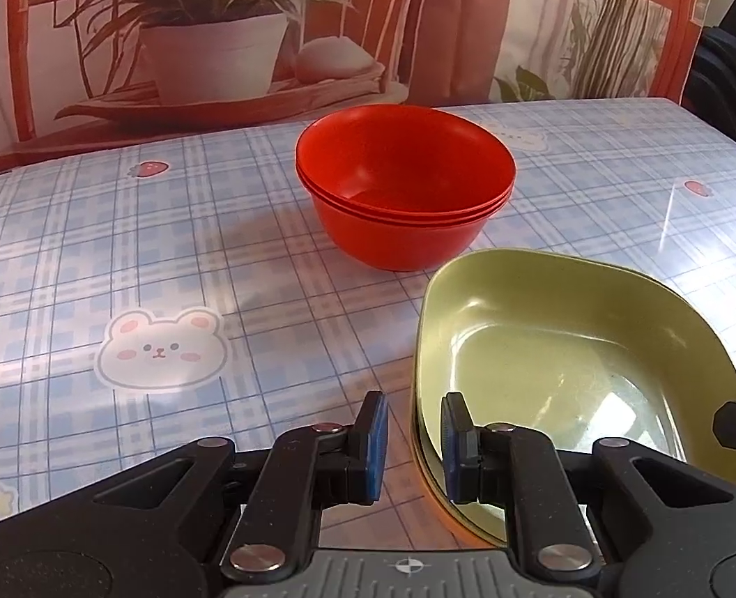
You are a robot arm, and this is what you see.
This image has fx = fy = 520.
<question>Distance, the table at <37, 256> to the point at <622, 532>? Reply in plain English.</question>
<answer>The distance separating the table at <37, 256> and the point at <622, 532> is roughly 33.0 centimetres.</answer>
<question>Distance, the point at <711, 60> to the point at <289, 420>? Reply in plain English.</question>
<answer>The distance separating the point at <711, 60> and the point at <289, 420> is roughly 93.6 centimetres.</answer>
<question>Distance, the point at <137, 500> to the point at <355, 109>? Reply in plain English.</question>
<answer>The distance separating the point at <137, 500> and the point at <355, 109> is roughly 27.2 centimetres.</answer>
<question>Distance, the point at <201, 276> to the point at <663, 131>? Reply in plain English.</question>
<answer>The distance separating the point at <201, 276> and the point at <663, 131> is roughly 48.2 centimetres.</answer>
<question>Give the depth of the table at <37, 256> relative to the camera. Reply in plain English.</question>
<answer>From the viewpoint of this photo, the table at <37, 256> is 27.9 centimetres away.</answer>
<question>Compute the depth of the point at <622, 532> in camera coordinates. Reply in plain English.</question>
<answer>From the viewpoint of this photo, the point at <622, 532> is 7.0 centimetres away.</answer>
